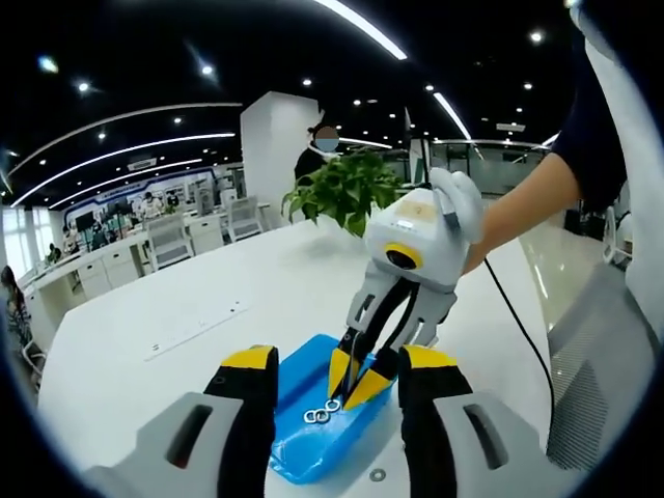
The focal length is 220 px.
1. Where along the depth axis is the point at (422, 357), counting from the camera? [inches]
Approximately 3.4 in.
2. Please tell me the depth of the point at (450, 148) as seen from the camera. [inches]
Approximately 190.7 in.
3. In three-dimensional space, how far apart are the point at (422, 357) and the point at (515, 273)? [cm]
Approximately 56.9 cm.
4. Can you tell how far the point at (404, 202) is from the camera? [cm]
Approximately 13.7 cm.
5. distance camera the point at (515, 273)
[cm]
Approximately 44.4 cm.
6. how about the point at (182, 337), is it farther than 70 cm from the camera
No.
